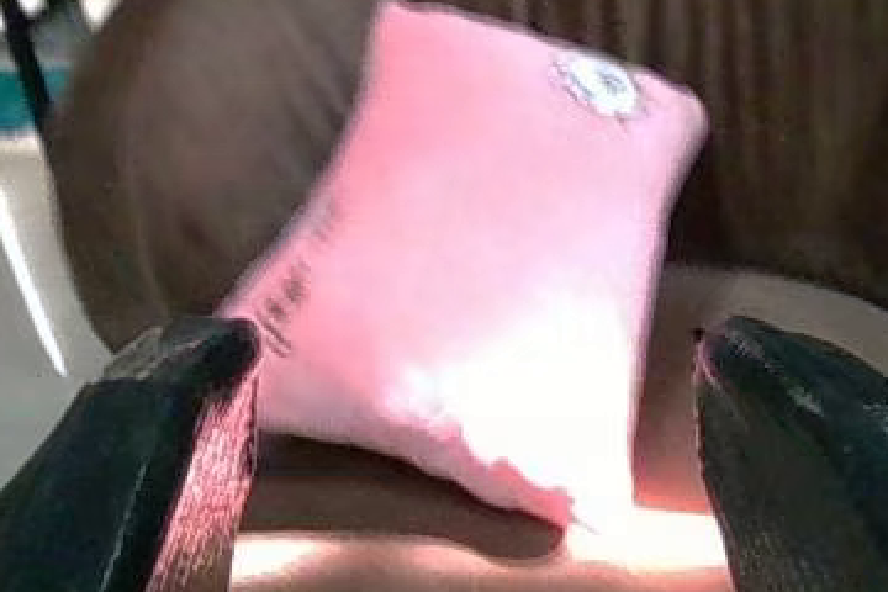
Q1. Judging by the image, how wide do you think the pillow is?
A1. 23.8cm

